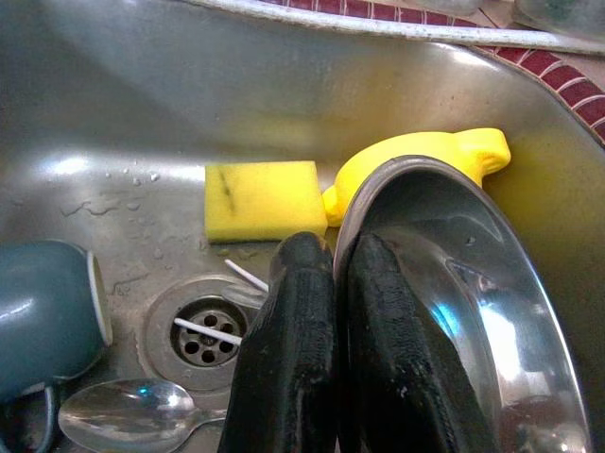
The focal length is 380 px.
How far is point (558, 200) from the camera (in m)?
0.210
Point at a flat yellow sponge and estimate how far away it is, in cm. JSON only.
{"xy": [262, 199], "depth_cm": 28.3}
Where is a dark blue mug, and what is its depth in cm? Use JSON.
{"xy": [43, 316], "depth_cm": 16.3}
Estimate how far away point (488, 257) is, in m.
0.170
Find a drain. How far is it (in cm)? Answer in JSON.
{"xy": [201, 339], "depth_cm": 24.1}
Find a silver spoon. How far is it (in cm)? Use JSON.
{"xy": [128, 415], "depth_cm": 19.1}
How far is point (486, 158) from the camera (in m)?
0.237
